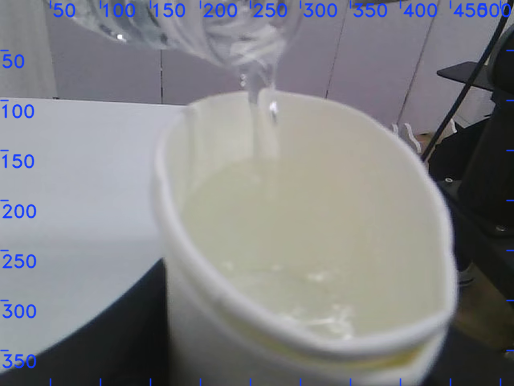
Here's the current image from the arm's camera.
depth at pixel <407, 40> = 1737 mm.
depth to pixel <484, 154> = 326 mm.
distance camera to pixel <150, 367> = 83 mm.
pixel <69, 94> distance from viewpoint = 1440 mm.
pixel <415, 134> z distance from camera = 2067 mm.
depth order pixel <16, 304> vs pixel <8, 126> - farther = Pixel <8, 126>.
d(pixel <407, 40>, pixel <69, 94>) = 1399 mm.
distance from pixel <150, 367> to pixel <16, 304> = 211 mm.
